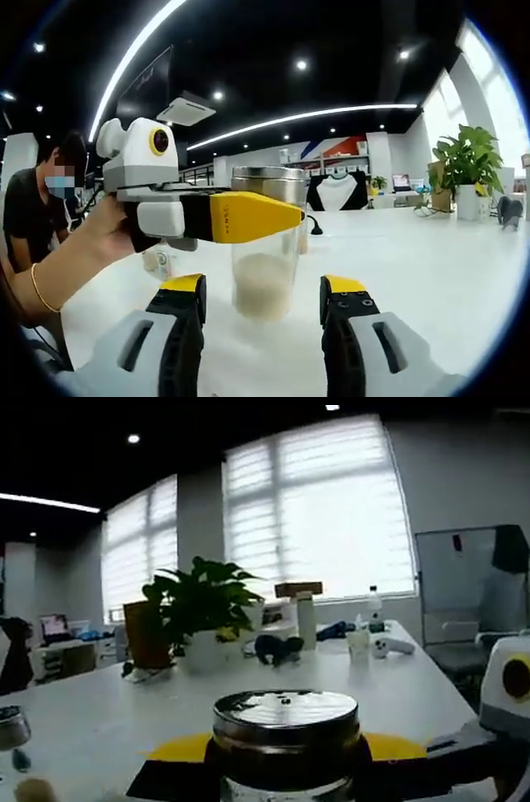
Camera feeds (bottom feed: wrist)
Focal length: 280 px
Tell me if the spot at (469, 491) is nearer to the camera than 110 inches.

Yep

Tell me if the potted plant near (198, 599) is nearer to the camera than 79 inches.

Yep

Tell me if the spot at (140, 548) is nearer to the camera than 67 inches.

Nope

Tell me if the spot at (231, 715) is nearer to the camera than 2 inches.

Nope

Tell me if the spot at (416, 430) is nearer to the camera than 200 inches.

Yep

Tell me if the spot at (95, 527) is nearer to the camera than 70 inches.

Nope

